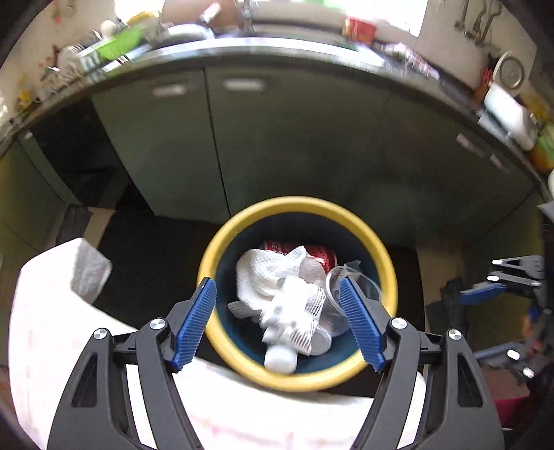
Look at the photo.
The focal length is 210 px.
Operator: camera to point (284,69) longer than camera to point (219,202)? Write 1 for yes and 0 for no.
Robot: 0
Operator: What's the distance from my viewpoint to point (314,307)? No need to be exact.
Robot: 21 cm
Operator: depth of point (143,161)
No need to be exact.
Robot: 61 cm
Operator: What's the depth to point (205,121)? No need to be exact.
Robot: 47 cm
